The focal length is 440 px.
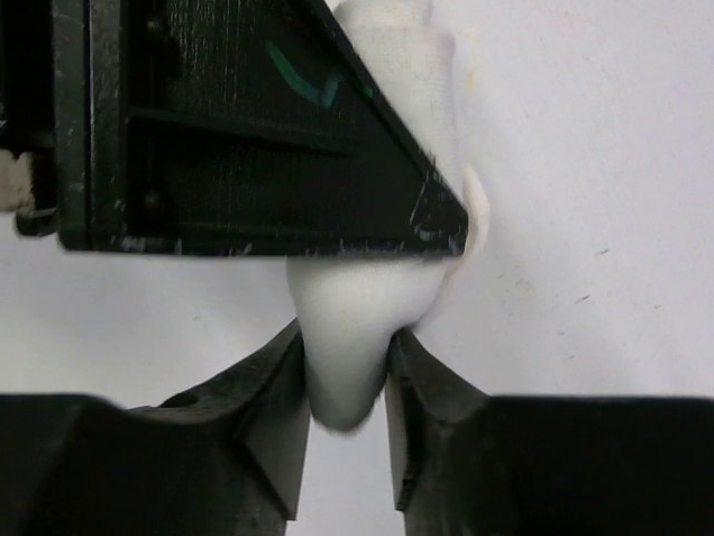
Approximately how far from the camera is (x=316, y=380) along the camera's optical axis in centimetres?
12.0

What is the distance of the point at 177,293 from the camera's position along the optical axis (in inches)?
11.19

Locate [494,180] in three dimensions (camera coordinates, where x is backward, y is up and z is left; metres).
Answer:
(-0.298, 0.060, -0.094)

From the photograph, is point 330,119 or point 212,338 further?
point 212,338

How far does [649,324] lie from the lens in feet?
1.05

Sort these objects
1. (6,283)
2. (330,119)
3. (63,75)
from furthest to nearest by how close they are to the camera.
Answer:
(6,283) > (330,119) > (63,75)

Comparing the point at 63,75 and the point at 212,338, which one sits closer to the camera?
the point at 63,75

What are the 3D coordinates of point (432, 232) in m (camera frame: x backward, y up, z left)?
(-0.113, 0.009, -0.020)

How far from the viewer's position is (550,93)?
0.30 metres

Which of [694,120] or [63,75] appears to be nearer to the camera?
[63,75]

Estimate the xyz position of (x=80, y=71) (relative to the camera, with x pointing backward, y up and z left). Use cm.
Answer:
(-7.1, 3.2, 4.4)

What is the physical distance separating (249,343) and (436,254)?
20.6cm

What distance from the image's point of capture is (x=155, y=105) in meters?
0.08

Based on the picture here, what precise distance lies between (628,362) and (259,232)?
0.33 metres

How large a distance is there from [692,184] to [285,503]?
359mm

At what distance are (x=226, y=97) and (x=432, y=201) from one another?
0.178 feet

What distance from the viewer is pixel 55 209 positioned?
75 millimetres

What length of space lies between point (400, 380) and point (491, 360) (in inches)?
9.46

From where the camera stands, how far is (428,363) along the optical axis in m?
0.10

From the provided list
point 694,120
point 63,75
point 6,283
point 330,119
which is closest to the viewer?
point 63,75

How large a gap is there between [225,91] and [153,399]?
259mm

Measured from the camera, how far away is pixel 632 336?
32.1 centimetres

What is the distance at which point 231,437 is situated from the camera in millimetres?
58
